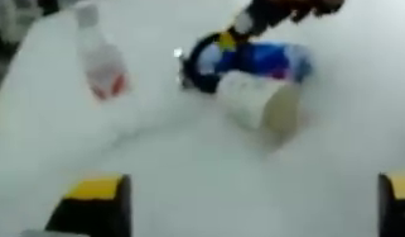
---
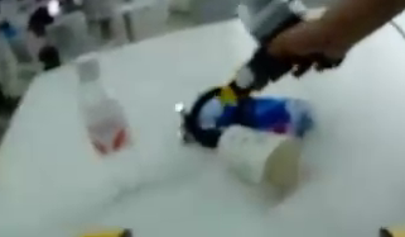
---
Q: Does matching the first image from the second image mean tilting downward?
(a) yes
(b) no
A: (a)
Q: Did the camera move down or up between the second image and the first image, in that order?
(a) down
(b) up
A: (a)
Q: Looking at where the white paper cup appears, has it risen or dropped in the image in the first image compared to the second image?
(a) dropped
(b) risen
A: (b)
